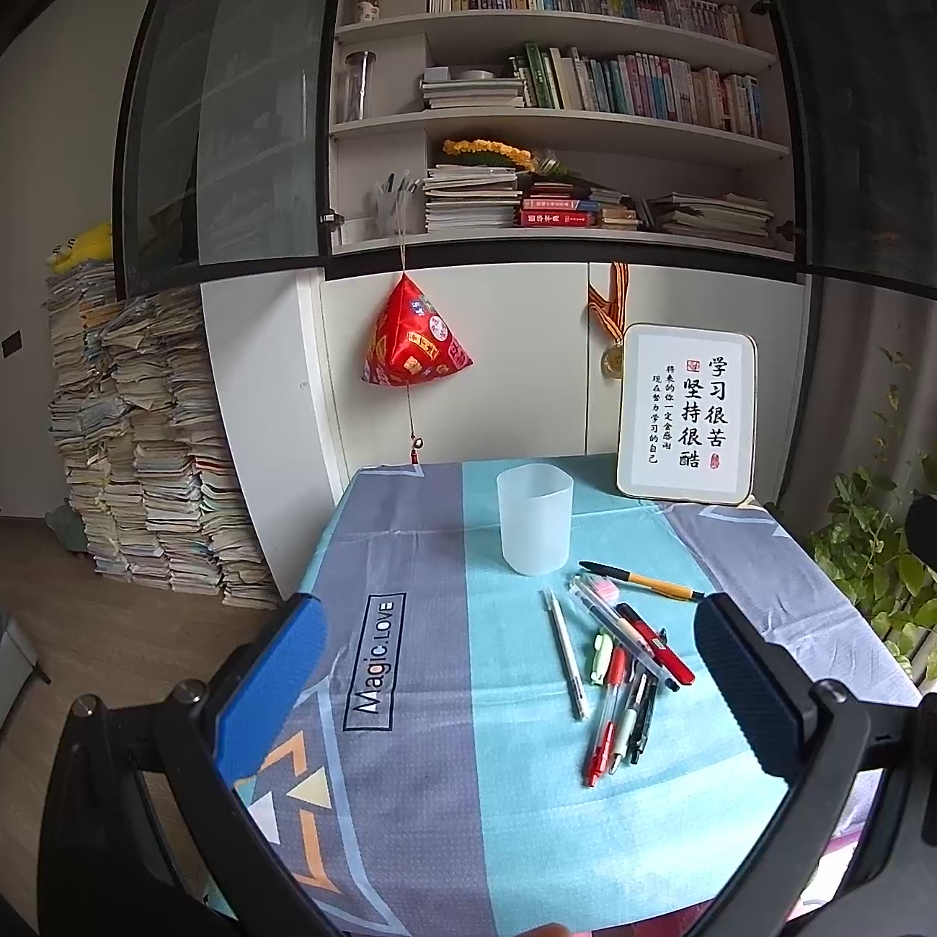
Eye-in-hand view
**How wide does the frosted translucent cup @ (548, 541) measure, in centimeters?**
7cm.

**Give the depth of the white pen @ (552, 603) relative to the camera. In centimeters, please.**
41cm.

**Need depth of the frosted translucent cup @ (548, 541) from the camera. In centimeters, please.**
44cm.

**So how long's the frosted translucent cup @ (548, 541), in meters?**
0.12m.

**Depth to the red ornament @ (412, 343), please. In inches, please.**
27in.

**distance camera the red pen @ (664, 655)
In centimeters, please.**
32cm.

